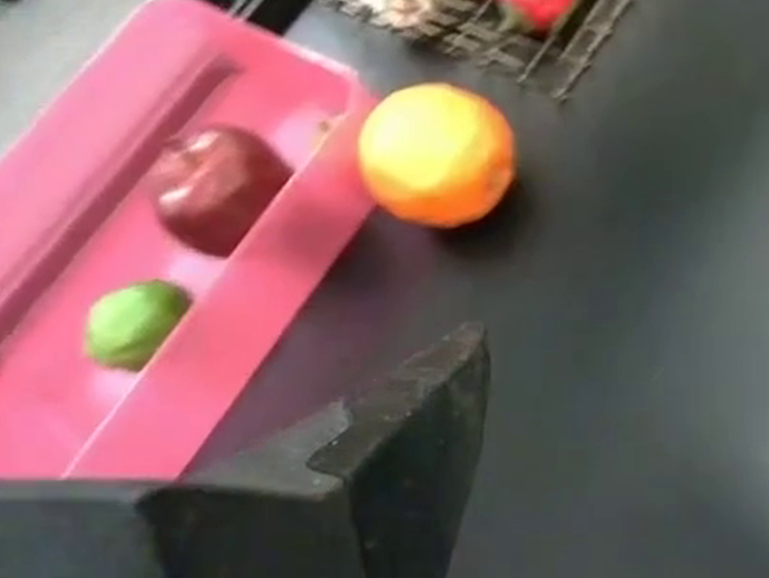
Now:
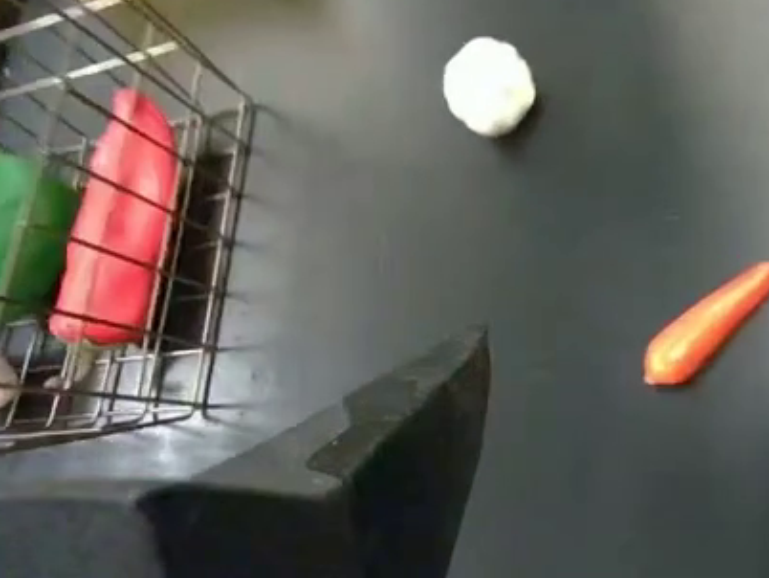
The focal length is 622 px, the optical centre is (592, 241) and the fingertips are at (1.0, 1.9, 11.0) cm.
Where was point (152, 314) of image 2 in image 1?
[559, 21]
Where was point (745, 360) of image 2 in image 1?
out of view
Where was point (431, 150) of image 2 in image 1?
out of view
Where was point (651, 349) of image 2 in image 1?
out of view
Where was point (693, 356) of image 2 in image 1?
out of view
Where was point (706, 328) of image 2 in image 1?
out of view
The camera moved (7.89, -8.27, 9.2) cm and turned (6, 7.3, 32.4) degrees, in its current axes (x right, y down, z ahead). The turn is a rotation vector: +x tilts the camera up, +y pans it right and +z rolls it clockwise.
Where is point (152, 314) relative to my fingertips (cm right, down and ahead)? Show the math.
In image 1: (559, 21)
Lens distortion: small
With the camera's turn undone = (559, 21) rotated by (-6, -7.3, -32.4) degrees = (389, 157)
Disparity in x = 389 - 152 = 237 px
Pixels from centre = 389 - 592 = -203 px
Depth = (focal length × move right - pixels from centre × move ahead) / disparity = (622 × 7.89 - (-203) × 9.2) / 237 = (4907.58 - (-1867.6)) / 237 = 6775.18 / 237 = 28.6 cm
Right of the camera ≈ -20.5 cm
Down from the camera ≈ 3.4 cm
Offset = (right, down, depth) - fingertips = (-20.5, 3.4, 28.6) - (1.0, 1.9, 11.0) = (-21.5, 1.5, 17.6) cm
If I closed now, would that point be between the fingertips? no
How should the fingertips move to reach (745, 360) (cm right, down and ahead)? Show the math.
In image 1: out of view, so can't triangulate
Depth ≈ 20.5 cm
Right of the camera = (x - centre x) × depth / focal length = (745 - 592) × 20.5 / 622 = 5.0 cm
Down from the camera = (y - centre y) × depth / focal length = (360 - 241) × 20.5 / 622 = 3.9 cm
Offset = (right, down, depth) - fingertips = (5.0, 3.9, 20.5) - (1.0, 1.9, 11.0) = (4.0, 2.0, 9.5) cm
If I closed now, would that point be between the fingertips? no
